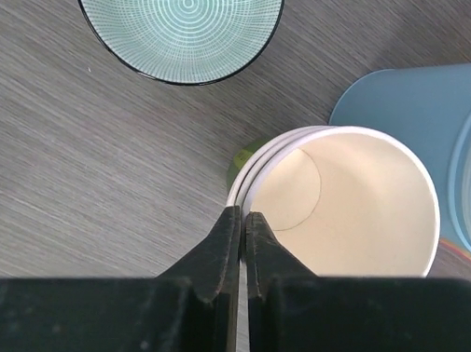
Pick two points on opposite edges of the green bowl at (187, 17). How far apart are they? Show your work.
Actual size ~ 10.4 cm
Edges: (86, 18), (279, 18)
Size in the image = 279 - 86 = 193 px
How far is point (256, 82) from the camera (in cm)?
27.0
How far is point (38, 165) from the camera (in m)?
0.252
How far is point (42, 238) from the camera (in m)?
0.263
